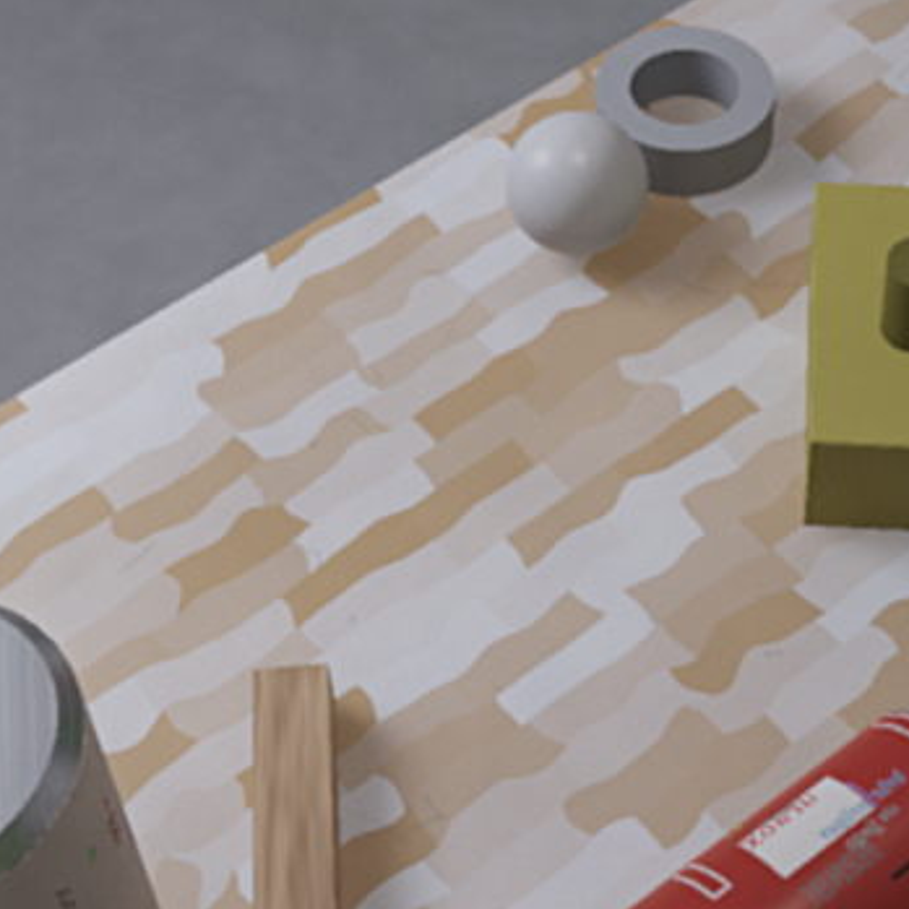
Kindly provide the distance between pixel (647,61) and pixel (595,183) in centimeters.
6.8
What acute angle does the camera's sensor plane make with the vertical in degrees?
52
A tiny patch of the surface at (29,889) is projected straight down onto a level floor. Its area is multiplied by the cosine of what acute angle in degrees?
90
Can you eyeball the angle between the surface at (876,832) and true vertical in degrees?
88
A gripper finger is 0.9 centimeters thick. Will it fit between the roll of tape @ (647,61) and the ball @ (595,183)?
No
